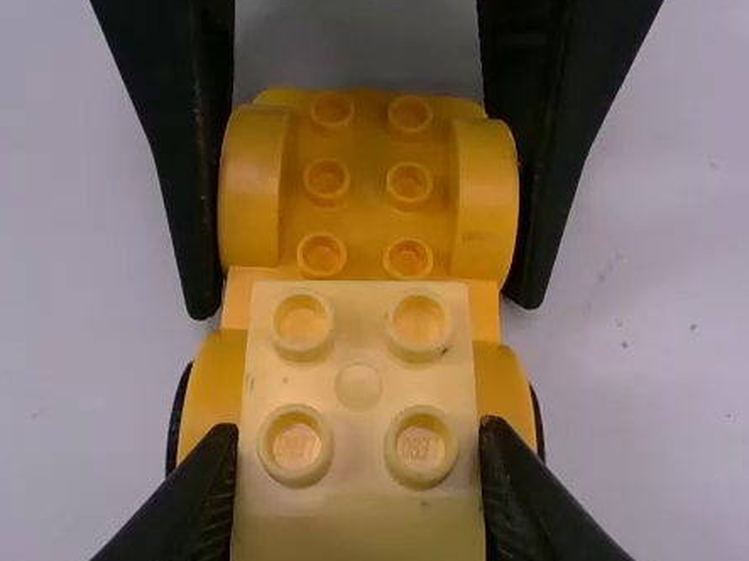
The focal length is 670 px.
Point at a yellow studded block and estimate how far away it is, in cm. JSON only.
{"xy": [359, 494], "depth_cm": 8.5}
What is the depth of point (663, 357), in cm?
14.2
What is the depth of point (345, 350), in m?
0.094
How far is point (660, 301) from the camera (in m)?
0.147
